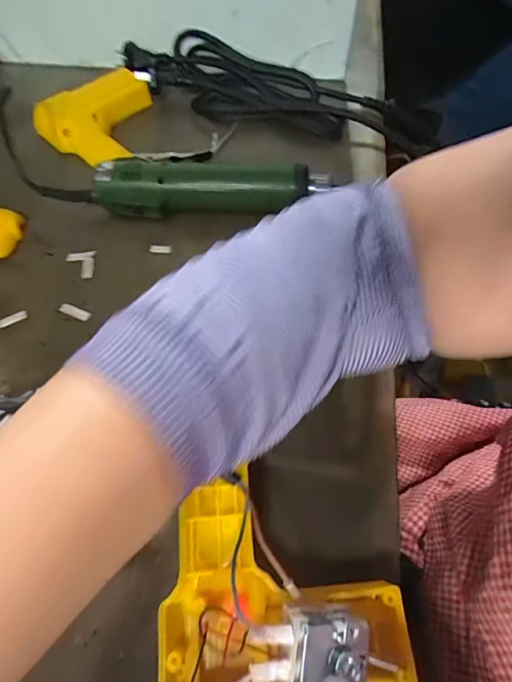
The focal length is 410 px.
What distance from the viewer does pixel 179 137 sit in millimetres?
449

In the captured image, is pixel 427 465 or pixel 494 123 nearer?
pixel 427 465

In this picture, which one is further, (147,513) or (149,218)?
(149,218)

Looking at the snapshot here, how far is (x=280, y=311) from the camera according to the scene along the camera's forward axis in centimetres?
16.0

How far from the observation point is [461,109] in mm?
824

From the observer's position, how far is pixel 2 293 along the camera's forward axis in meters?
0.33

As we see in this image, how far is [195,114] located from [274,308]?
0.36 m

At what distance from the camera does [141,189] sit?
34.3cm

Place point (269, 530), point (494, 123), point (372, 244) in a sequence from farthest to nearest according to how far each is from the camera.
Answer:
1. point (494, 123)
2. point (269, 530)
3. point (372, 244)

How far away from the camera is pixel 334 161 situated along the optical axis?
0.41 m

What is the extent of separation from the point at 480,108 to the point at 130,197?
33.08 inches

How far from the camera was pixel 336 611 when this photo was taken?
0.633ft

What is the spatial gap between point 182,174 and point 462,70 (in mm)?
649

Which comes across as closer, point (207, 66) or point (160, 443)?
point (160, 443)

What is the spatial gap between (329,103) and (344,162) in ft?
0.23

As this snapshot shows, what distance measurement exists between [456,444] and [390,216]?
269 mm

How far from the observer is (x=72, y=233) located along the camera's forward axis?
1.170ft

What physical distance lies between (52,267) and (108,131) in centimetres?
17.7

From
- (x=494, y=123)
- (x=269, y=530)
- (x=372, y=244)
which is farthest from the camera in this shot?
(x=494, y=123)

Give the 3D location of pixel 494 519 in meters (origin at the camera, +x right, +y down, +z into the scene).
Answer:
(0.110, 0.082, 0.188)

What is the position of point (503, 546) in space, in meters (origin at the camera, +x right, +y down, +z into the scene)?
(0.107, 0.089, 0.176)

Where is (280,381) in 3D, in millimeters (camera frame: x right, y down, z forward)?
(10, 16, 164)

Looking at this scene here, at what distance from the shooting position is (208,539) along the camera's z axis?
221 millimetres
